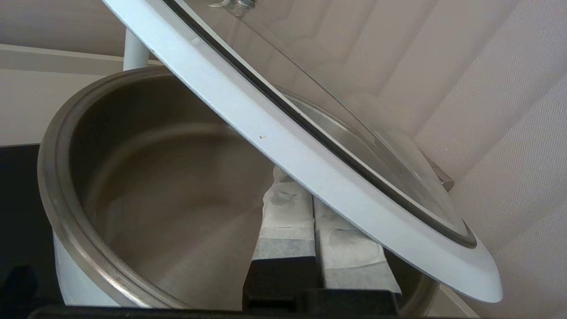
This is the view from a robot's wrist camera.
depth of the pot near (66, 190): 14.6 centimetres.
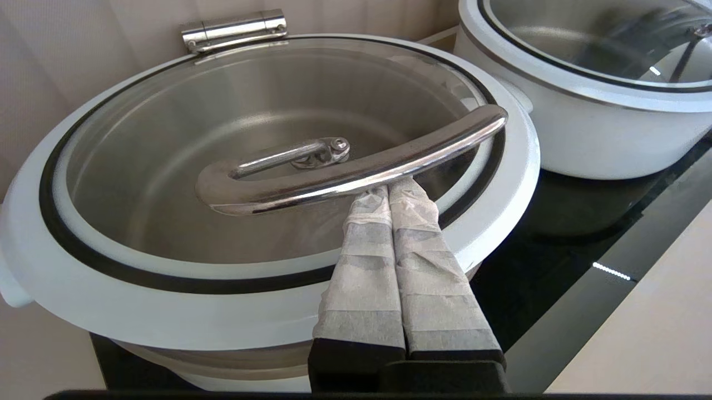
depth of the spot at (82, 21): 34.8 centimetres.
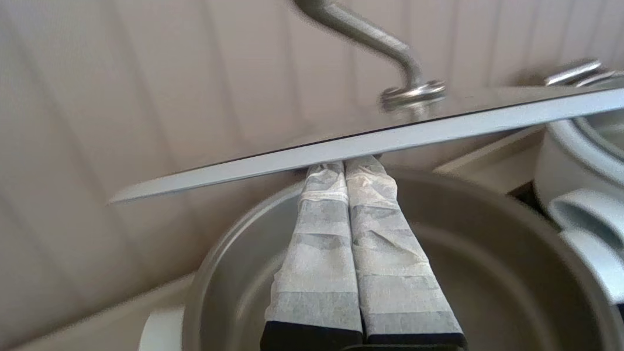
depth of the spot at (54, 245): 41.6 centimetres.
